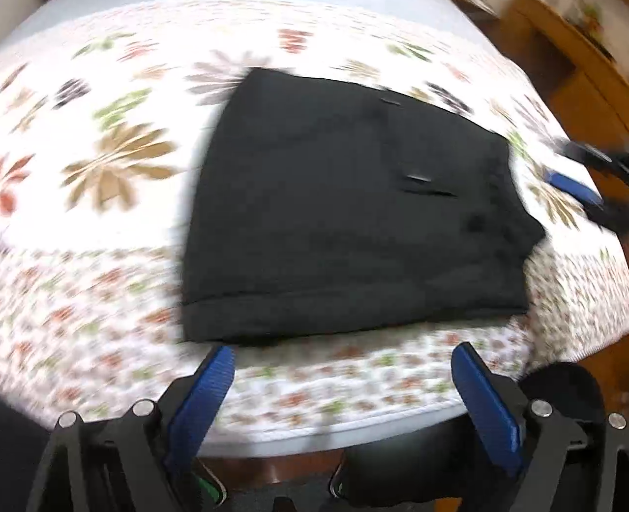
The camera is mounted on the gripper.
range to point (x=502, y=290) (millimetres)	225
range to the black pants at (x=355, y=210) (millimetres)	194
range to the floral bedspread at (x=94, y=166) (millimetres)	239
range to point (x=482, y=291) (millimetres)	217
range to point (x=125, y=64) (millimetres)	331
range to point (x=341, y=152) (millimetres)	207
